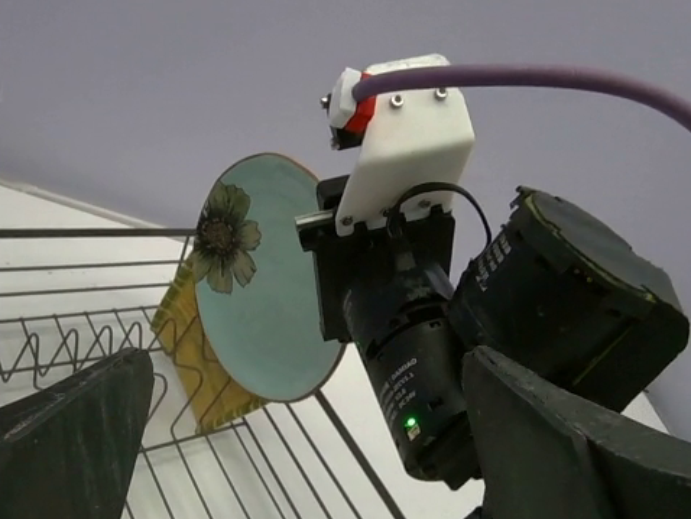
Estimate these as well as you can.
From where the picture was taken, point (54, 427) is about 9.5 centimetres away.
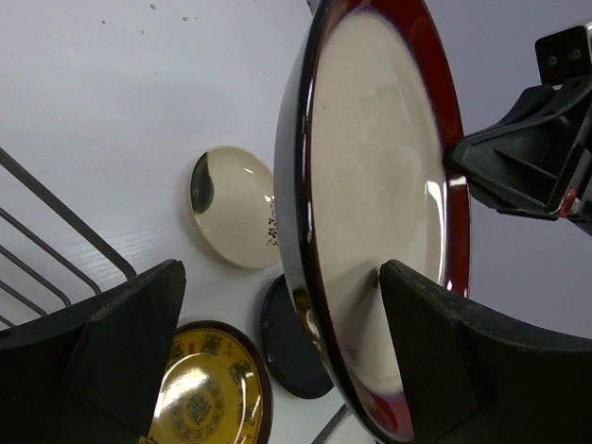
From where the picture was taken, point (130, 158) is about 35.1 centimetres away.
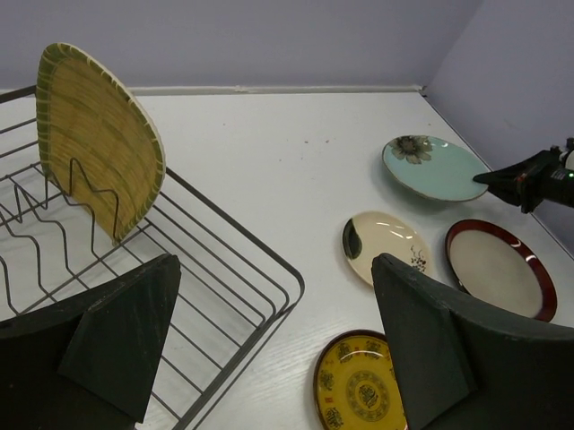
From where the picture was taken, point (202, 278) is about 44.1 centimetres away.
